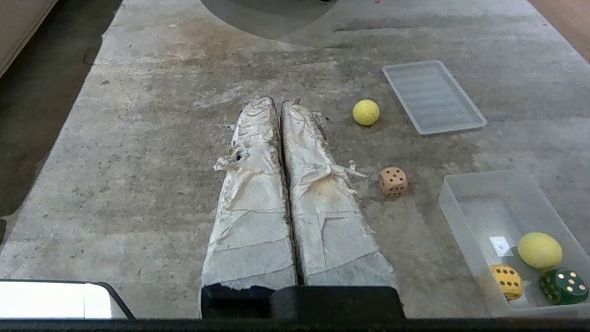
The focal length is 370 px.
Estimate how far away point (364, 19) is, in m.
1.290
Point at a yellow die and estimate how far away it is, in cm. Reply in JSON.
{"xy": [506, 280], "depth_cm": 64.2}
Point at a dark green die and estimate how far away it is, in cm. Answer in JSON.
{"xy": [563, 286], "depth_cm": 63.2}
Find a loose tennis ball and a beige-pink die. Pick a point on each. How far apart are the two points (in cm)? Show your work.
Loose tennis ball: at (365, 111), depth ≈ 92.9 cm
Beige-pink die: at (393, 181), depth ≈ 79.5 cm
Gap in the image plane ≈ 16.0 cm
Depth gap = 92.9 - 79.5 = 13.4 cm
Distance = √(gap in the image plane² + depth gap²) = √(16.0² + 13.4²) = 20.9 cm
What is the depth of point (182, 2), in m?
1.436
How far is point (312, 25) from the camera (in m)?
1.280
